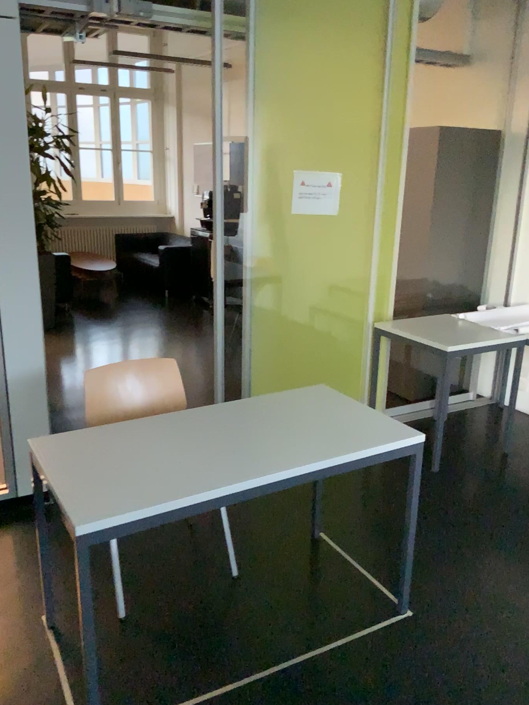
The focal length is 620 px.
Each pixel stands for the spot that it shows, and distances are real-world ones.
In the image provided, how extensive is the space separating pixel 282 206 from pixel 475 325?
1.40 metres

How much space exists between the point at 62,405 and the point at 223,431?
256 cm

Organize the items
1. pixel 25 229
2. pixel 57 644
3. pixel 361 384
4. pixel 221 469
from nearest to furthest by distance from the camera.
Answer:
pixel 221 469, pixel 57 644, pixel 25 229, pixel 361 384

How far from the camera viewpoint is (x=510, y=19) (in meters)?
4.02

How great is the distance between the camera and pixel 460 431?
4.03 m

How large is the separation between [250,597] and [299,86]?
2490mm

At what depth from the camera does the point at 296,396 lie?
2502mm

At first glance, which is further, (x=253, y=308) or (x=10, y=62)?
(x=253, y=308)

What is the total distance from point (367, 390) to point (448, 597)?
170cm

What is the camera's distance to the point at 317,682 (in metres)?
2.02

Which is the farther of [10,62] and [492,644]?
[10,62]

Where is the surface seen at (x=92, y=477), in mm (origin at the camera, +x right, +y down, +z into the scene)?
(-497, 362, 1798)

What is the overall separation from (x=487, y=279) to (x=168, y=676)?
346cm

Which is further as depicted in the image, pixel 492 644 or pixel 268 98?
pixel 268 98

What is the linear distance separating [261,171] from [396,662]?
234 centimetres

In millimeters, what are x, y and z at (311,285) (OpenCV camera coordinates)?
(273, -391, 3597)

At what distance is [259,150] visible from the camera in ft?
10.5

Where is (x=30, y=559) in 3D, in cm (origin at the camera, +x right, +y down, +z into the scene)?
(-98, 87, 260)

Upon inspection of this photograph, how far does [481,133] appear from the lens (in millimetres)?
4091

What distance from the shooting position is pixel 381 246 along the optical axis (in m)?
3.69

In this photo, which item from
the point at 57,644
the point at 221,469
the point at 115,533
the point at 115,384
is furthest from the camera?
the point at 115,384

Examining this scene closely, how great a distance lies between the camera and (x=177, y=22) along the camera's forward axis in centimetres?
329

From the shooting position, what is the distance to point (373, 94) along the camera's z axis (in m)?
3.45
